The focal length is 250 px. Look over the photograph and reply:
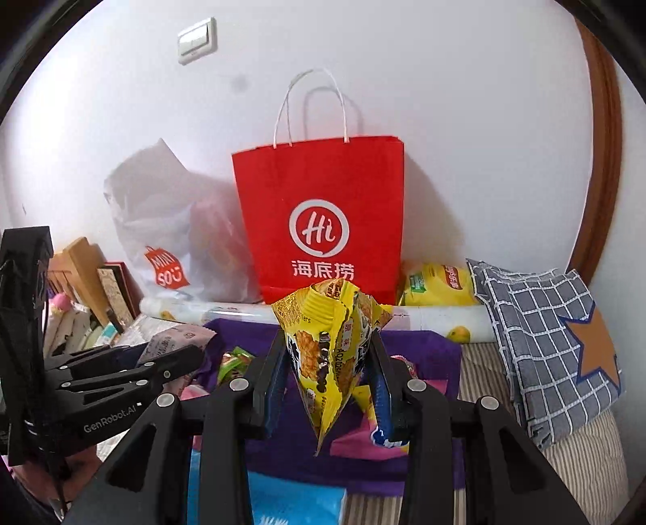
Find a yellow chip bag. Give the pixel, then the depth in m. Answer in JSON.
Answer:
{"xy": [439, 284], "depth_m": 0.387}

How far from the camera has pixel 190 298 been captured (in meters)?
0.399

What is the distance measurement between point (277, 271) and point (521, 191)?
18.22 inches

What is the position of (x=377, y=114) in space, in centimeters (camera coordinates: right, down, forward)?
(7.6, -24.8, 32.3)

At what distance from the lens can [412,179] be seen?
375 mm

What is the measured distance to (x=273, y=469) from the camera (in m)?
0.196

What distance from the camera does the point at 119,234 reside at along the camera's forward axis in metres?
0.333

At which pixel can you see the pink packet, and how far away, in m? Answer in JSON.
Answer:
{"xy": [174, 337], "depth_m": 0.159}

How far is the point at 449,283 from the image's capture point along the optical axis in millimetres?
391

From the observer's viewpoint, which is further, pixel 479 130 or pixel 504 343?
pixel 479 130

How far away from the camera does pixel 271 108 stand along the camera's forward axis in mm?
336

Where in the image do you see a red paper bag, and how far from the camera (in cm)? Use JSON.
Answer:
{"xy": [323, 218], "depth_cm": 32.4}

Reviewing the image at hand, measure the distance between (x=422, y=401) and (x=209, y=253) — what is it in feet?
1.264

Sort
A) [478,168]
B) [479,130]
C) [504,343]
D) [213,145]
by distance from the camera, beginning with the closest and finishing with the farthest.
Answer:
[504,343]
[479,130]
[478,168]
[213,145]

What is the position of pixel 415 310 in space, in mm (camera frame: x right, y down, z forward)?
(125, 51, 341)

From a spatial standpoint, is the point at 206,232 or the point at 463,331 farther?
the point at 206,232

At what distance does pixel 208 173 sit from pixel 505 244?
59.8 centimetres

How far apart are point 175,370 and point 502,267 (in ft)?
1.825

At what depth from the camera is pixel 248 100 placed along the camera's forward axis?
0.330 metres

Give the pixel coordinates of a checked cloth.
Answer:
(541, 343)

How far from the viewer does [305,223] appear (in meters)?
0.334

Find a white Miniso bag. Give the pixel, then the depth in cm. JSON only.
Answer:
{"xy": [161, 242], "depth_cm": 33.5}

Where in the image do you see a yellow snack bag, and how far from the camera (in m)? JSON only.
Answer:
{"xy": [331, 347], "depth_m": 0.087}
